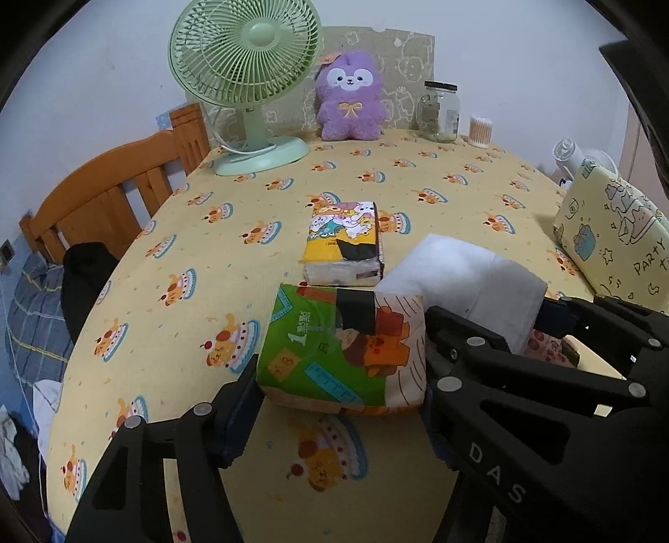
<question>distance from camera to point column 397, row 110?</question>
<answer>502 mm from the camera.</answer>
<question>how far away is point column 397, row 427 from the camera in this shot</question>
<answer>Around 106 mm.</answer>
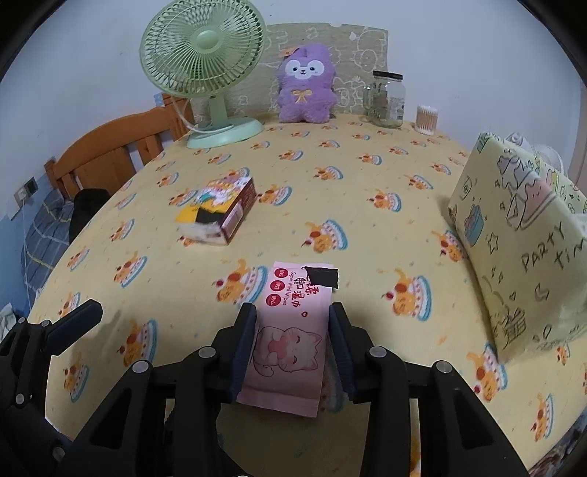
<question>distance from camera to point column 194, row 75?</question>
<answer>253 mm from the camera.</answer>
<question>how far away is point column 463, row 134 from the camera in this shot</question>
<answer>Around 492 mm.</answer>
